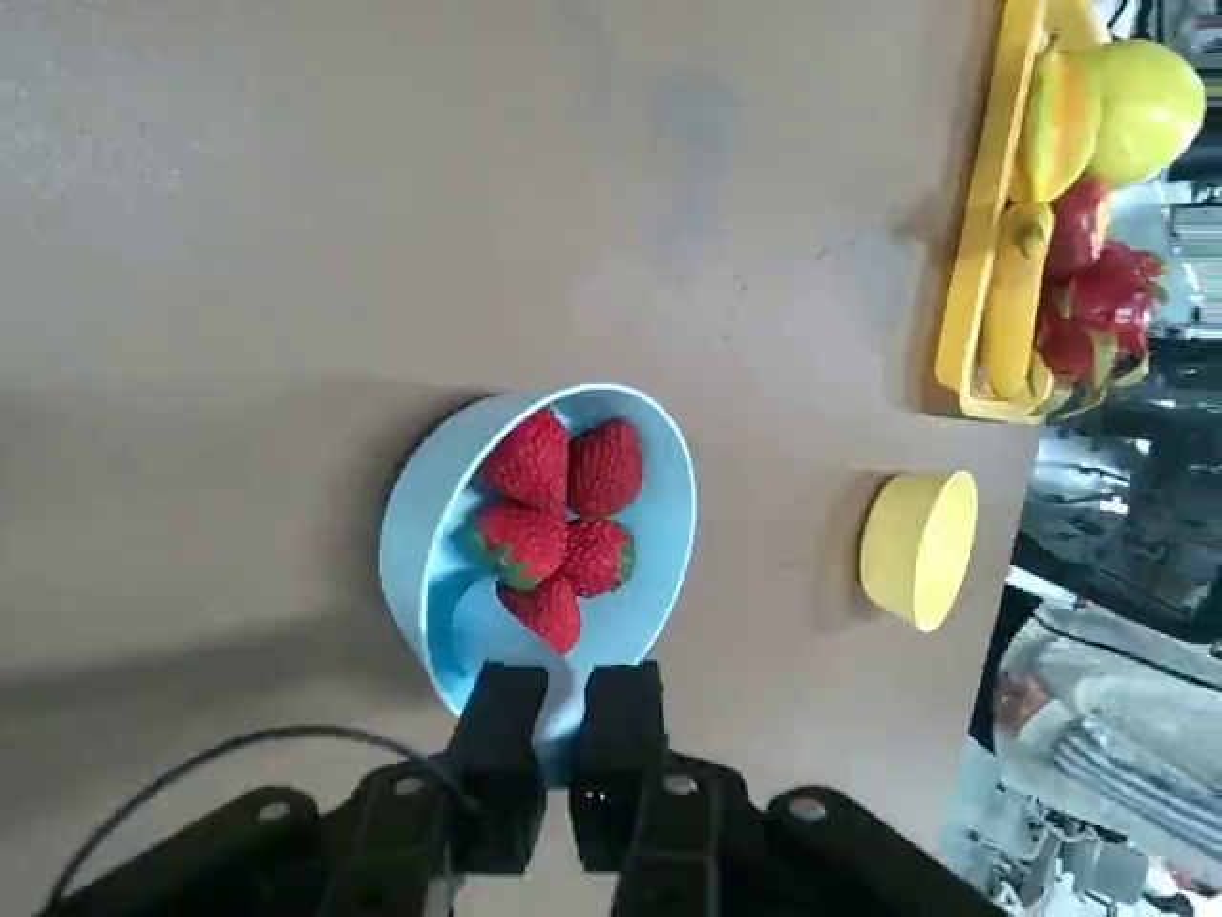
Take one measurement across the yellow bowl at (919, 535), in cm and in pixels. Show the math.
True size ≈ 10.0 cm
Edge pixels: (899, 615), (934, 474)
Size in pixels = √((934 − 899)² + (615 − 474)²) = 145 px
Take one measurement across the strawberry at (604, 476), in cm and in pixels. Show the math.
True size ≈ 3.2 cm
Edge pixels: (604, 423), (604, 514)
Size in pixels = 514 − 423 = 91 px
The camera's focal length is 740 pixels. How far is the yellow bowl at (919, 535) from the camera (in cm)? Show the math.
Depth = focal length × true size ÷ size in pixels = 740 × 10.0 ÷ 145 = 51.0 cm
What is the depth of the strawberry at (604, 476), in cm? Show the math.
Depth = focal length × true size ÷ size in pixels = 740 × 3.2 ÷ 91 = 26.0 cm
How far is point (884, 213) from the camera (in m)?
0.46
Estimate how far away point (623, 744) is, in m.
0.12
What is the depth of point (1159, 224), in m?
4.98
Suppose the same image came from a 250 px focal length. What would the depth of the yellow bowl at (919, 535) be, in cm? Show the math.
Depth = focal length × true size ÷ size in pixels = 250 × 10.0 ÷ 145 = 17.2 cm
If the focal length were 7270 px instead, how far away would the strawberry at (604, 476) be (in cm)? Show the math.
Depth = focal length × true size ÷ size in pixels = 7270 × 3.2 ÷ 91 = 255.6 cm
